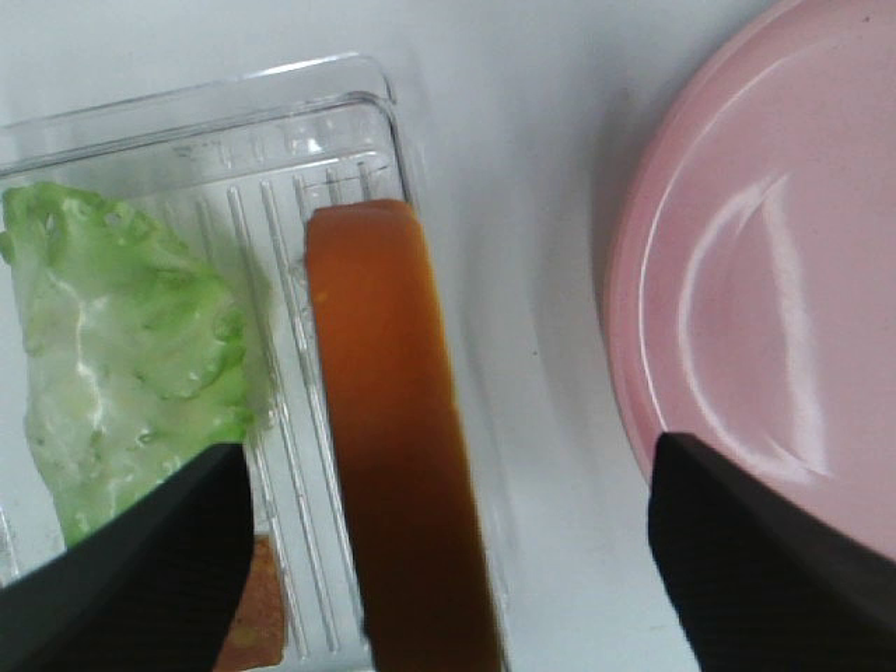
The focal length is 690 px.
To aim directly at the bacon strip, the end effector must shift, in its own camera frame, down.
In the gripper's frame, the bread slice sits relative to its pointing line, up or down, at 19 mm up.
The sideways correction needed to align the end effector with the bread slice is 6 mm left.
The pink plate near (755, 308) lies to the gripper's right.
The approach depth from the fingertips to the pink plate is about 106 mm.
